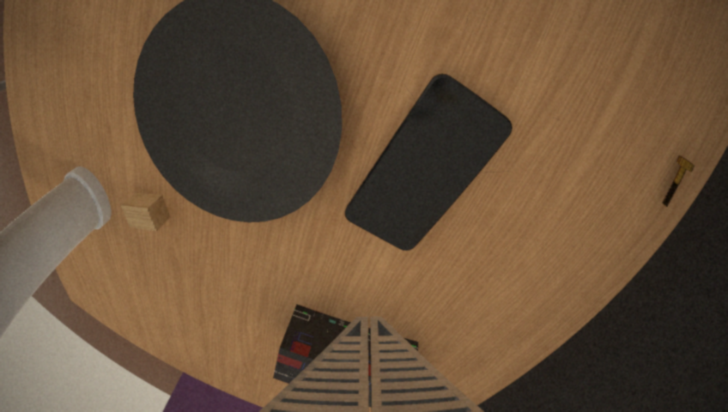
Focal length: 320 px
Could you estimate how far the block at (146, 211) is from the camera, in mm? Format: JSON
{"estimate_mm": 284}
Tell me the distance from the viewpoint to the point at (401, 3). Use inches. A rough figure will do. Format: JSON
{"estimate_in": 7}
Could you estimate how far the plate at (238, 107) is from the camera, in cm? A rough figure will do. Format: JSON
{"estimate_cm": 24}
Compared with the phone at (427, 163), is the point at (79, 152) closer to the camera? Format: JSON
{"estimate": false}
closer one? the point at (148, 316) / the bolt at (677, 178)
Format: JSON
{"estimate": "bolt at (677, 178)"}
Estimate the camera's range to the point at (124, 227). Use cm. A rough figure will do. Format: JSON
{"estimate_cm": 35}
